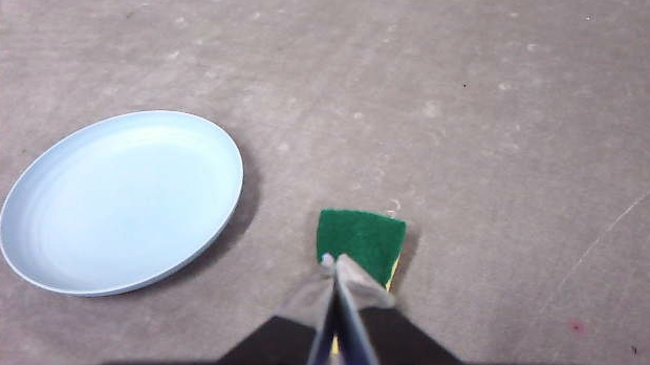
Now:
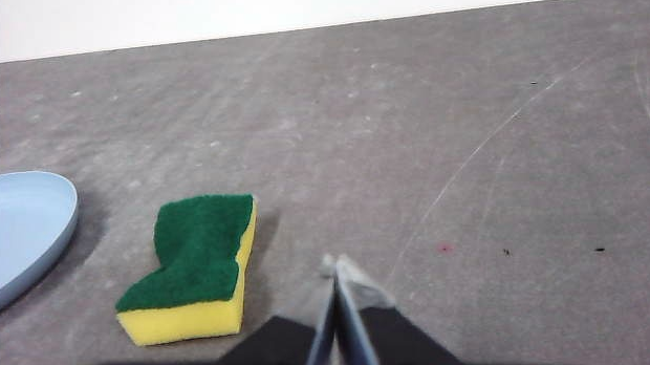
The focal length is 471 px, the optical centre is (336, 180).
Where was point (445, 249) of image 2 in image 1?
[576, 327]
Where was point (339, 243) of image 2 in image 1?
[475, 288]
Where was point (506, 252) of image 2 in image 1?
[634, 350]
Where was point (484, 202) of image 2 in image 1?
[624, 283]
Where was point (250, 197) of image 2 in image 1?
[402, 224]
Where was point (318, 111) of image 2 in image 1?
[465, 101]
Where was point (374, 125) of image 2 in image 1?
[524, 140]
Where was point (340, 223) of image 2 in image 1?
[478, 262]
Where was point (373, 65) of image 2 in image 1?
[530, 46]
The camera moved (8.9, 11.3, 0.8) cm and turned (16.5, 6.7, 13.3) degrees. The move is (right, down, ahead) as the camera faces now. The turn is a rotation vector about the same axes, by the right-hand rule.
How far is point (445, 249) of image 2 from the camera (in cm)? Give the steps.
In image 1: (576, 327)
Lens distortion: small
Corrected for the turn = (576, 327) rotated by (-16.5, -6.7, -13.3) degrees = (579, 419)
Shift in y = 419 - 249 = 170 px
Pixels from centre = 419 - 180 = 239 px
Depth = (focal length * move down - pixels from centre * move ahead) / shift = (471 * 11.3 - 239 * 0.8) / 170 = (5322.3 - 191.2) / 170 = 5131.1 / 170 = 30.2 cm
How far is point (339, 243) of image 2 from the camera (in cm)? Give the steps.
In image 1: (475, 288)
Lens distortion: small
Corrected for the turn = (475, 288) rotated by (-16.5, -6.7, -13.3) degrees = (467, 405)
Shift in y = 405 - 243 = 162 px
Pixels from centre = 405 - 180 = 225 px
Depth = (focal length * move down - pixels from centre * move ahead) / shift = (471 * 11.3 - 225 * 0.8) / 162 = (5322.3 - 180) / 162 = 5142.3 / 162 = 31.7 cm
